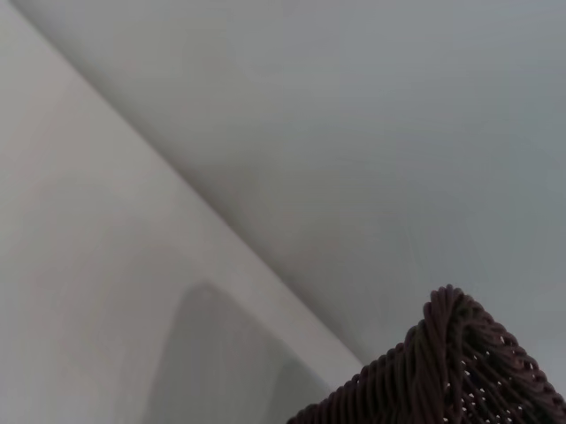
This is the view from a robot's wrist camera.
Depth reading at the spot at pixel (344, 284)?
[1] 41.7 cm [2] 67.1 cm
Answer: 1
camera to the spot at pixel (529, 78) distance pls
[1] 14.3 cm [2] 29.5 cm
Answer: 2
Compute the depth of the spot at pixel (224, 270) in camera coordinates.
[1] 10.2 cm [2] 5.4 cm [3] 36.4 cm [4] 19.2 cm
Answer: 3
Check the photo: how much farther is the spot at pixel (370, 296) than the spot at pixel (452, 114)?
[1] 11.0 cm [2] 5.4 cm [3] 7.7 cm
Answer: 1
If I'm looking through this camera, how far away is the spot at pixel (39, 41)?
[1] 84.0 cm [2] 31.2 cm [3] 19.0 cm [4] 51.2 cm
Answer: 2
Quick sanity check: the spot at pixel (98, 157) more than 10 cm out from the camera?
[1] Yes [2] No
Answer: 1
